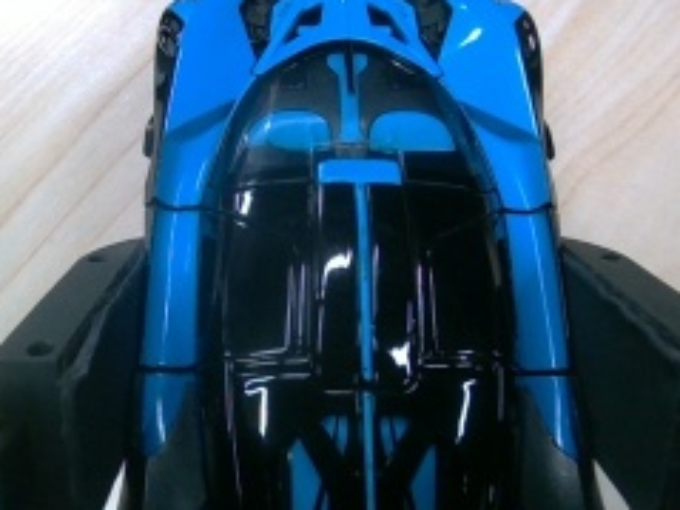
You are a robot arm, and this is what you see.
Question: What is the distance between the camera and the blue toy car near [354, 269]? Roughly is fine.
Answer: 77 millimetres

Question: What is the distance between the camera and the point at [237, 52]? Roughly is fine.
Answer: 88 millimetres

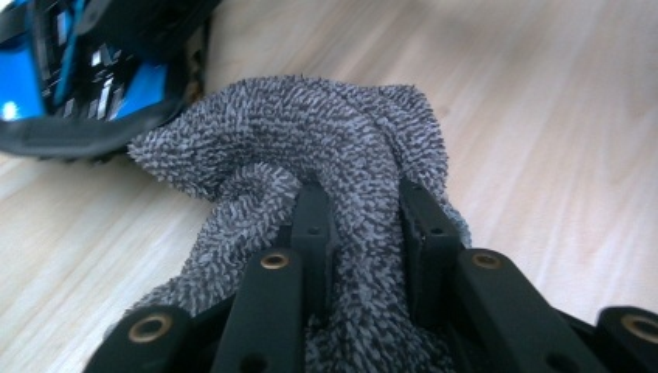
Question: What is the distance between the camera and the point at [402, 308]? Roughly is fine.
Answer: 75 millimetres

Question: What is the distance between the camera and the point at [604, 167]? Roughly is fine.
Answer: 156 millimetres

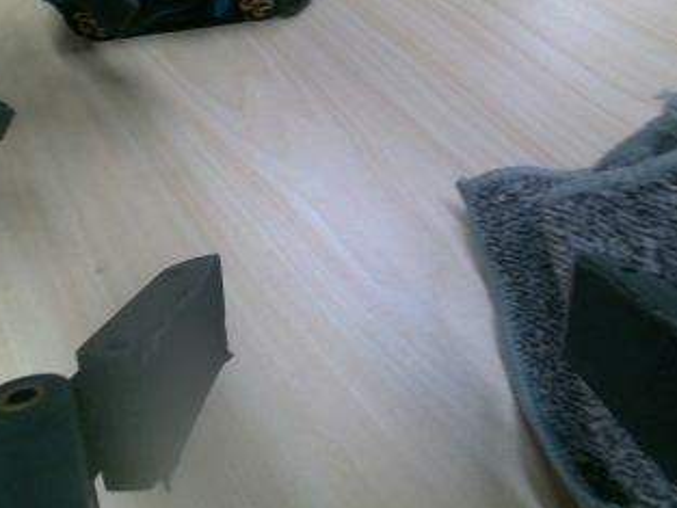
Question: What is the distance between the camera and the cloth near [675, 210]? Roughly is fine.
Answer: 112 millimetres

Question: What is the distance between the camera and the point at [319, 81]? Roughly is fine.
Answer: 223 millimetres

